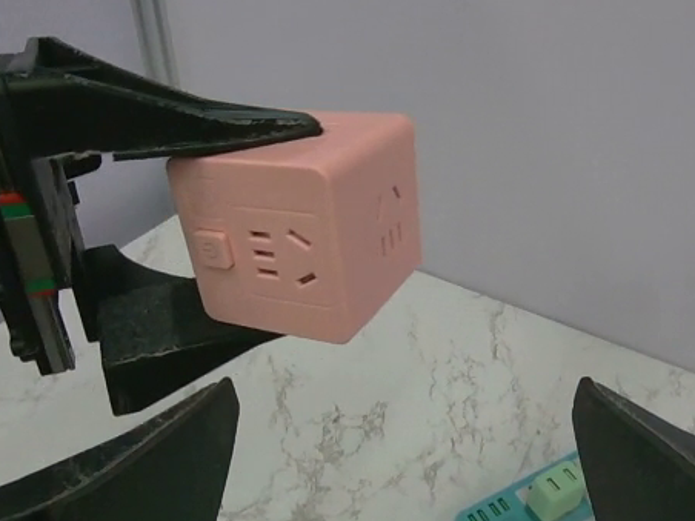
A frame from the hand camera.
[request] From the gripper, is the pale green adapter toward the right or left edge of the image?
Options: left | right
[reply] right
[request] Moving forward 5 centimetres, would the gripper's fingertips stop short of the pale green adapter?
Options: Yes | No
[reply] Yes
